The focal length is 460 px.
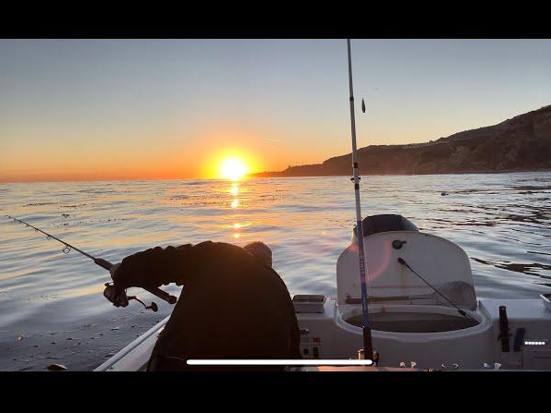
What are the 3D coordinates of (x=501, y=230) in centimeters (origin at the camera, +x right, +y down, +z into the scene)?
(1002, 107, 2031)

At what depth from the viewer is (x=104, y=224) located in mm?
26081

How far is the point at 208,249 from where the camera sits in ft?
9.89

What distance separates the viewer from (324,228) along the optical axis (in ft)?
72.6

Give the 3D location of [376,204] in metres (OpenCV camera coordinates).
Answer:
(8.10, -0.15, 36.72)

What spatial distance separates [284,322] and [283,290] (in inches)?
9.4

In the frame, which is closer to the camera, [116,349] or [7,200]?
[116,349]

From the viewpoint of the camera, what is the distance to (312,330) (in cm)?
497

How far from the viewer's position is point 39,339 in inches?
320

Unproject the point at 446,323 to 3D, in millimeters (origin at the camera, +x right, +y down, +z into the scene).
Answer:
(1960, 1343, 5246)

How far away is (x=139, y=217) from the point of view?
29934 millimetres

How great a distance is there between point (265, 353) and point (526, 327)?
131 inches

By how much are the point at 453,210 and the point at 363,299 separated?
28.7 meters

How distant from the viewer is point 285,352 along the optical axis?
2.67 meters

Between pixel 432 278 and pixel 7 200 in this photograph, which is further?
pixel 7 200

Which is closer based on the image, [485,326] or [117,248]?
[485,326]

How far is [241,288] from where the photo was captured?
2726mm

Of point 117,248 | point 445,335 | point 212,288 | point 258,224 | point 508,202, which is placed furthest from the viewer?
point 508,202

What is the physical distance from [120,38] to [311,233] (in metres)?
18.9

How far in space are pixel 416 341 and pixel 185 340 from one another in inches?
102

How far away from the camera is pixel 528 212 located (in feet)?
89.5

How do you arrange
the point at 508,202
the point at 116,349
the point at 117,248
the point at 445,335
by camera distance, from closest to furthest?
the point at 445,335 → the point at 116,349 → the point at 117,248 → the point at 508,202

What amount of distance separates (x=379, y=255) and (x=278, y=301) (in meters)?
3.00
